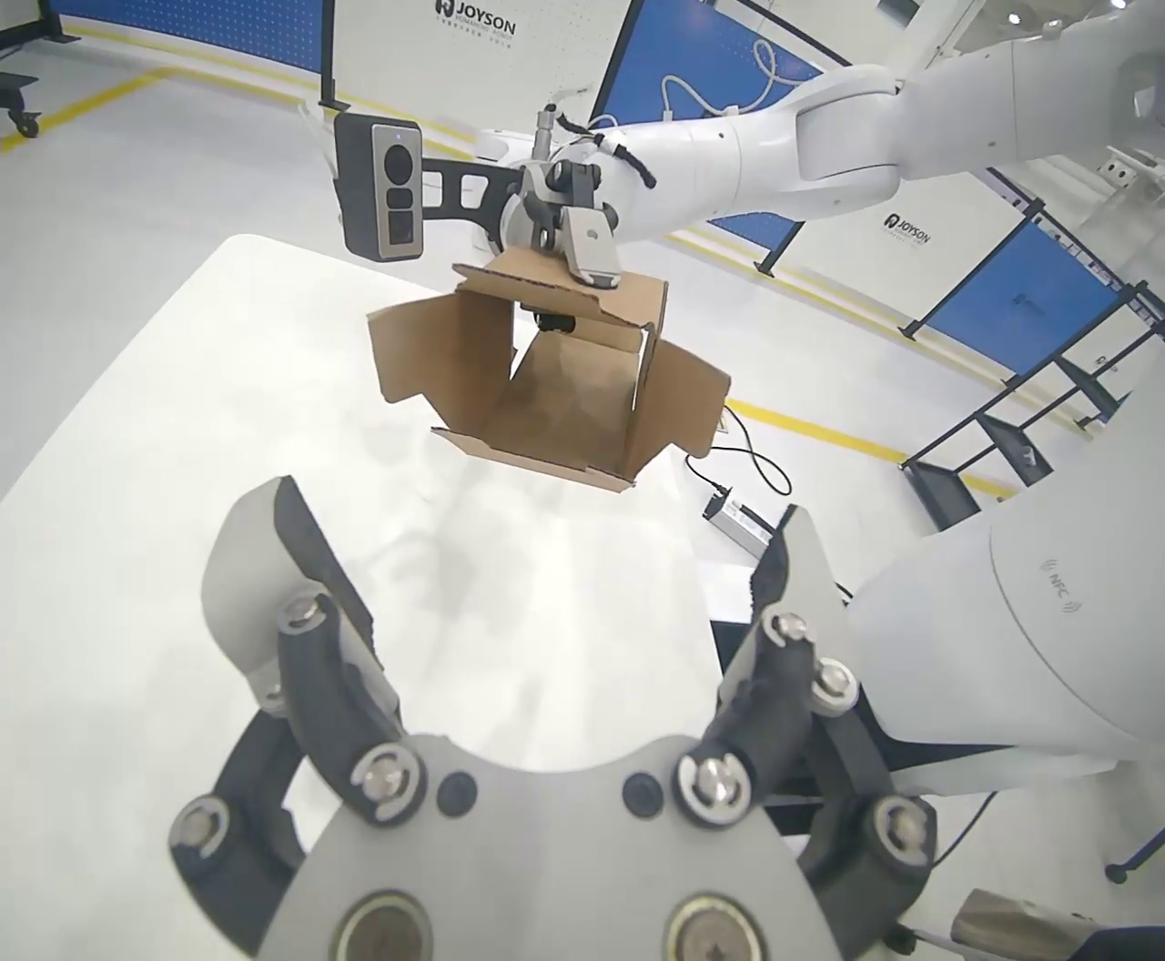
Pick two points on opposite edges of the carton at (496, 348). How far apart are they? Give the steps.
Real size ≈ 12.8 cm
Opposite edges: (367, 316), (724, 407)
Size in pixels = √((724 − 367)² + (407 − 316)²) = 368 px
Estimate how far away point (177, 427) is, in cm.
35.6
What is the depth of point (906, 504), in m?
1.92
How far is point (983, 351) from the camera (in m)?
3.42
